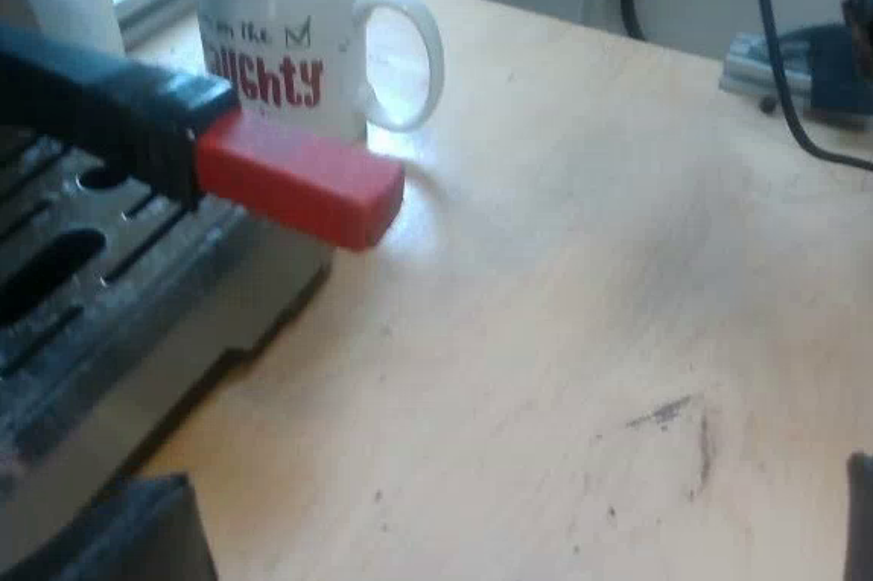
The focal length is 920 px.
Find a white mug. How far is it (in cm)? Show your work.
Location: (285, 5)
Endpoints: (201, 35), (438, 35)
Size in the image = 438 - 201 = 237 px
Actual size ≈ 11.3 cm
Depth = focal length · actual size / size in the image = 920 · 11.3 / 237 = 43.9 cm
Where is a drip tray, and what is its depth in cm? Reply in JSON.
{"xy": [133, 294], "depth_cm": 31.4}
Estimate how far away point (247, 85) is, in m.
0.450
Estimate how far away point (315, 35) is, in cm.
43.2
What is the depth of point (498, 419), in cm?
36.1
